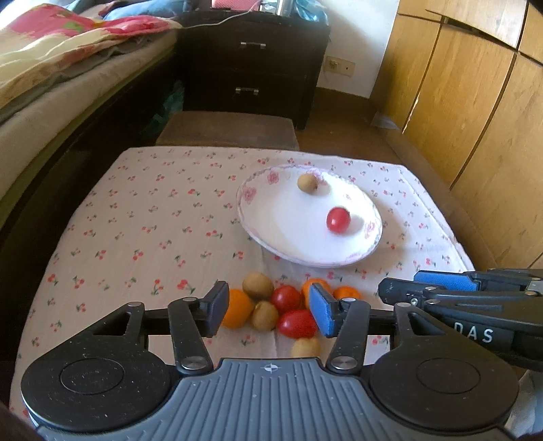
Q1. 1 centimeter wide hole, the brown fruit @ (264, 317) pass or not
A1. No

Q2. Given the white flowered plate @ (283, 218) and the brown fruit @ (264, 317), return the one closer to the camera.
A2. brown fruit

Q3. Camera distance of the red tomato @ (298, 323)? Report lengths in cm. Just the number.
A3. 21

